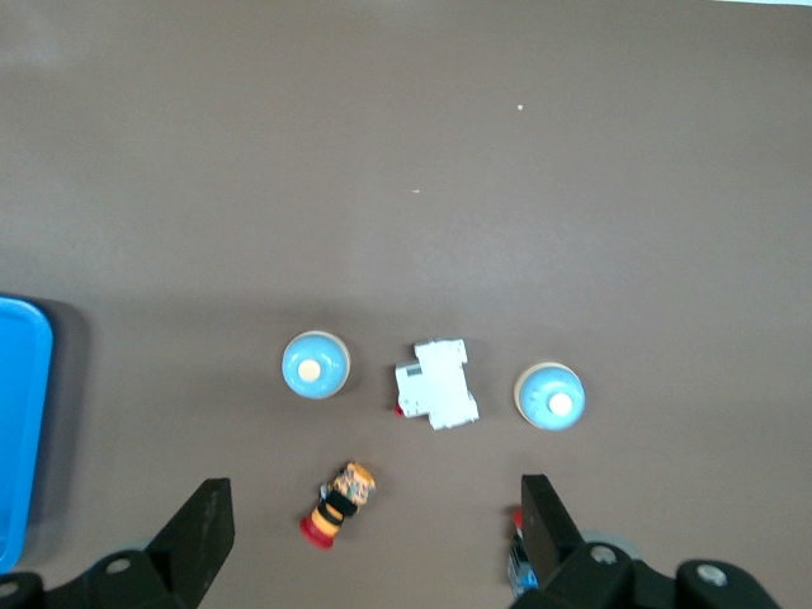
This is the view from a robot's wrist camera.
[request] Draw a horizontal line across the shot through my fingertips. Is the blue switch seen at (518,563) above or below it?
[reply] below
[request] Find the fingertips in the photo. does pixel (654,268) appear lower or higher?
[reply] higher
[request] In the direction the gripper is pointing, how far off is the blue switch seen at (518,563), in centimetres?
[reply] roughly 26.9 centimetres
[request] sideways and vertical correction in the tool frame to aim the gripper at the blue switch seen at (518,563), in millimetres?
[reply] right by 116 millimetres and down by 214 millimetres
